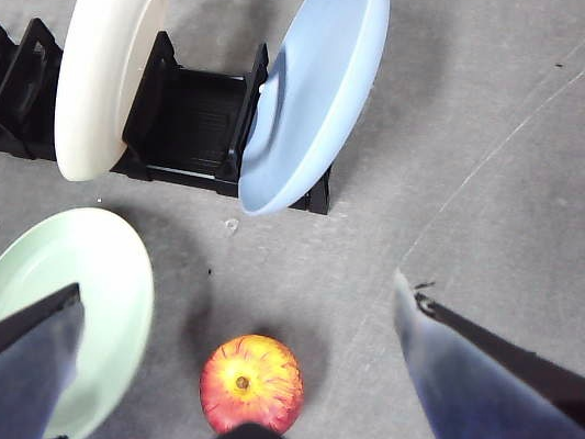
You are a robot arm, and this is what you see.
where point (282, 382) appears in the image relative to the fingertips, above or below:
below
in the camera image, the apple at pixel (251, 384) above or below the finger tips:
below
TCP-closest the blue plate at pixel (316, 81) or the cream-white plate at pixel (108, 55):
the cream-white plate
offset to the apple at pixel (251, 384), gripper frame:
right 0 inches, down 6 inches, forward 6 inches
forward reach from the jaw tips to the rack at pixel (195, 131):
13 inches
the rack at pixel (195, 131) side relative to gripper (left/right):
left
